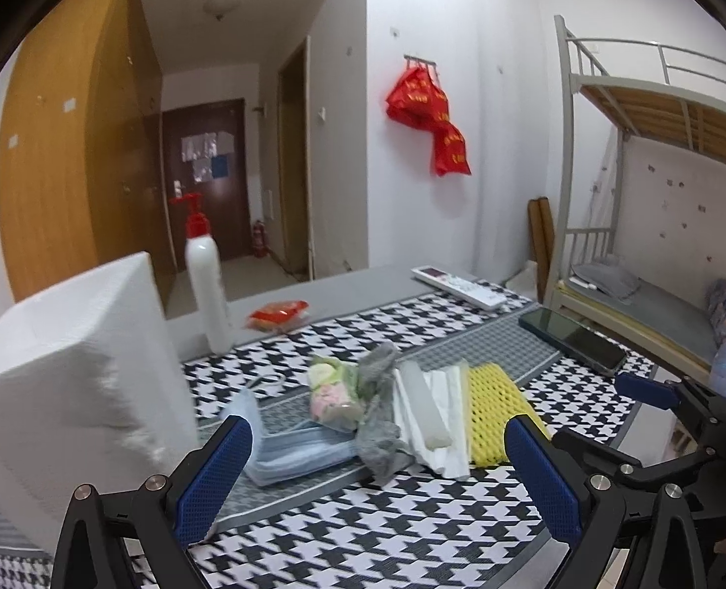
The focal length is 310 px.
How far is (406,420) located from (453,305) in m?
0.273

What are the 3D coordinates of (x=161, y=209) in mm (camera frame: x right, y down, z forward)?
(-2223, -999, 2767)

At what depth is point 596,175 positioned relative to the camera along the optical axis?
1.603 meters

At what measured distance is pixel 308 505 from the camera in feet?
0.569

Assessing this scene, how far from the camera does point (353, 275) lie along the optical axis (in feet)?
1.957

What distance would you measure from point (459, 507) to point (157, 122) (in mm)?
3875

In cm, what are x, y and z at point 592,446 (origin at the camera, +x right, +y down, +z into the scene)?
(11.0, 6.9, 10.2)

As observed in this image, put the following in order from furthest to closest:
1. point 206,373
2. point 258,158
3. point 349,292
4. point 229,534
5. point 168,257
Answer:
point 258,158 > point 168,257 > point 349,292 > point 206,373 > point 229,534

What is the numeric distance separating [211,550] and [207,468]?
5.63 inches

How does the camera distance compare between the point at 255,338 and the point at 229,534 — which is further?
the point at 255,338

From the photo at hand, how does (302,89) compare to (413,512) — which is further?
(302,89)

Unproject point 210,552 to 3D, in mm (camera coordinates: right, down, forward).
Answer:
(-106, 166, 129)

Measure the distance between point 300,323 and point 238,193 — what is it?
11.695 ft

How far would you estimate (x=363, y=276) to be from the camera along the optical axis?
1.954 feet

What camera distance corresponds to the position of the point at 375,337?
15.06 inches

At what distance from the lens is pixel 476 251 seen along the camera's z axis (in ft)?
6.057

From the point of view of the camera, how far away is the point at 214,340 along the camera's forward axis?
1.123ft

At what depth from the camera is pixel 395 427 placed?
19.9 cm

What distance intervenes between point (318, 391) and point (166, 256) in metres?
3.289

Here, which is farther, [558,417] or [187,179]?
[187,179]

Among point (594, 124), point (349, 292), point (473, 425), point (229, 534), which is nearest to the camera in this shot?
point (229, 534)

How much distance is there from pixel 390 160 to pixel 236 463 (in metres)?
1.469

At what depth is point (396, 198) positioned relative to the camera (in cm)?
145.4
